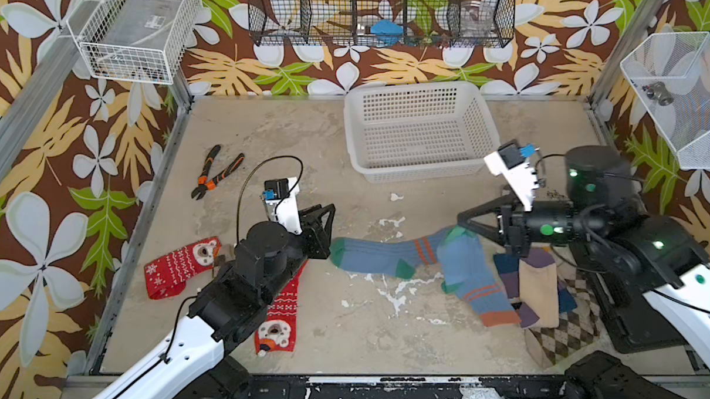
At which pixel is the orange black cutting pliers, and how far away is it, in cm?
(205, 181), 104.3 cm
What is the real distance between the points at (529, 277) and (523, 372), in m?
0.18
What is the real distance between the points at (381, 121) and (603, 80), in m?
0.63
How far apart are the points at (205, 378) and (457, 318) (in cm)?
47.2
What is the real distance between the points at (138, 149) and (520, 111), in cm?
99.7
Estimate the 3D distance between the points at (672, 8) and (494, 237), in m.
0.77
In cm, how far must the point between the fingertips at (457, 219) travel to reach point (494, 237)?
6.1
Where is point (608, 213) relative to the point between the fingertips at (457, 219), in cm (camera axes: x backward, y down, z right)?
14.1, -3.2, 14.5
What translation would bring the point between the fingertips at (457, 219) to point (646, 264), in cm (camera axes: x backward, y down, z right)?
18.0, 1.5, 16.3
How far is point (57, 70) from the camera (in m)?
0.71
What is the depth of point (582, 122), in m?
1.20
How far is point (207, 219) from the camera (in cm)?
98.9
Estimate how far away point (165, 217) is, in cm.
100.8
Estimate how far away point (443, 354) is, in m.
0.81
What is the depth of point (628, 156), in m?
1.14
